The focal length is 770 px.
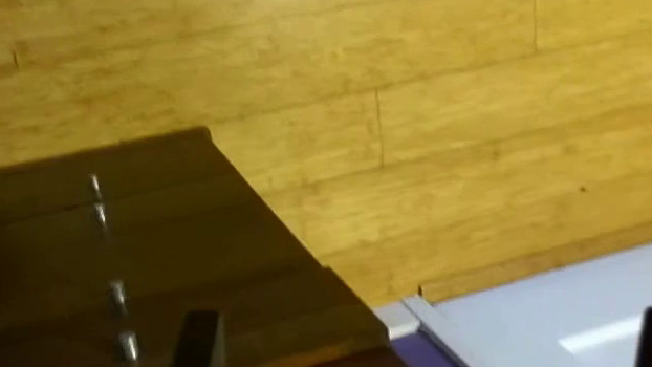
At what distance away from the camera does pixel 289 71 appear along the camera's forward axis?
3.884 feet

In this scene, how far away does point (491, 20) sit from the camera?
126.7 cm

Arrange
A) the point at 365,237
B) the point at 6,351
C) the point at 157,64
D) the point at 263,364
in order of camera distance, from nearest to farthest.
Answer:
the point at 263,364, the point at 6,351, the point at 157,64, the point at 365,237

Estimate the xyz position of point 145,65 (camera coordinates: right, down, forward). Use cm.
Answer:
(-26.1, -16.9, 111.6)

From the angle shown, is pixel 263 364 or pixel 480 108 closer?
pixel 263 364

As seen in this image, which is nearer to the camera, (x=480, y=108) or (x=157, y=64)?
(x=157, y=64)

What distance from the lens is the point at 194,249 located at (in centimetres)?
71.8

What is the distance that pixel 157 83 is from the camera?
1.13 m

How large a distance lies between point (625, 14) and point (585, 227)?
36.7cm

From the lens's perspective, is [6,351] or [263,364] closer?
[263,364]

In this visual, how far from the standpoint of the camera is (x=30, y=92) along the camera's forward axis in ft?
3.53

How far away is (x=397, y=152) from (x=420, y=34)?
0.615 ft

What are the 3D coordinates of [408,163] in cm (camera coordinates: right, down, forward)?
(13.3, -3.2, 127.6)

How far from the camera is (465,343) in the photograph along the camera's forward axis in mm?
1150

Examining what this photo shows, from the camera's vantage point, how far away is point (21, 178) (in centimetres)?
104.0

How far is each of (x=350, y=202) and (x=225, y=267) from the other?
60.7 cm

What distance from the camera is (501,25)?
1276 millimetres

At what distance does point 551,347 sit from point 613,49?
1.715 ft

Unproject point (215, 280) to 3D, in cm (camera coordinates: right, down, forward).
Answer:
(-9.4, 8.3, 64.6)

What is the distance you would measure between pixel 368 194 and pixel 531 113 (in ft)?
1.03

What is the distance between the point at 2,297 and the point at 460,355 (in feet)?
2.24

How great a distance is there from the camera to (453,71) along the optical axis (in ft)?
4.16

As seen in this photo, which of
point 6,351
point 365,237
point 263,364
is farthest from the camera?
point 365,237
